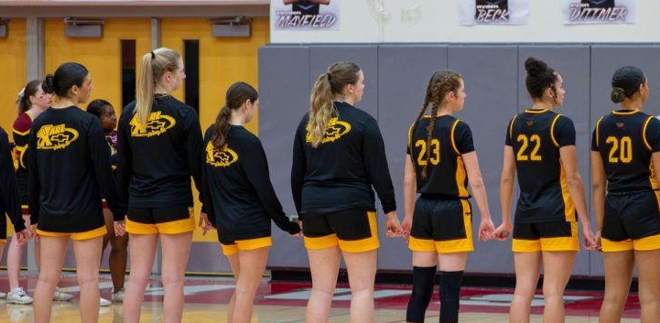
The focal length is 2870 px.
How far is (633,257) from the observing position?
16577 millimetres

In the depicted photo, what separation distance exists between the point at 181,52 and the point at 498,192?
16.1ft

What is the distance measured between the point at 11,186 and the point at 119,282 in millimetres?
7944

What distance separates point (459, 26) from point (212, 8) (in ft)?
11.8

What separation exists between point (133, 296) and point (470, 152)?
8.78 feet

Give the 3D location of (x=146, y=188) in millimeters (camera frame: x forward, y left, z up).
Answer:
(18213, 1161, -168)

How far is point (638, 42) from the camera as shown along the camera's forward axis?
27979 mm

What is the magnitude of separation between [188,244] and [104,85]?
47.3ft

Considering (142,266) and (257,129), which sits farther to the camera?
(257,129)

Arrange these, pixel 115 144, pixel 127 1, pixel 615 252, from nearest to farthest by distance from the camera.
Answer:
pixel 615 252 < pixel 115 144 < pixel 127 1

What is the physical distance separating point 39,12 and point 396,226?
1646cm

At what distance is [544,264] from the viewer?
56.0ft

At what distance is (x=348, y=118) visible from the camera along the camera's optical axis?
17.2 meters

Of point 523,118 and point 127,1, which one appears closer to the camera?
point 523,118

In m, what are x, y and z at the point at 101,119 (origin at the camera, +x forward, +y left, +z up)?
(25.76, 2.05, 0.38)

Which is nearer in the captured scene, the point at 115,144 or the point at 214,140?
the point at 214,140

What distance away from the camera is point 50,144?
1847cm

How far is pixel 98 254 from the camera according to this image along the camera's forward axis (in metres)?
18.9

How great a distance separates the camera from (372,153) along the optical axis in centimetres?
1717

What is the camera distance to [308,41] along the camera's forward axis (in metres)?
30.2

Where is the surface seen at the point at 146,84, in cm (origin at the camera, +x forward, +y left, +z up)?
(1812, 115, 49)

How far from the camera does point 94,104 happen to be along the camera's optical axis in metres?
25.6

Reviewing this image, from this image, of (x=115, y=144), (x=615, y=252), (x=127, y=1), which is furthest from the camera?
(x=127, y=1)
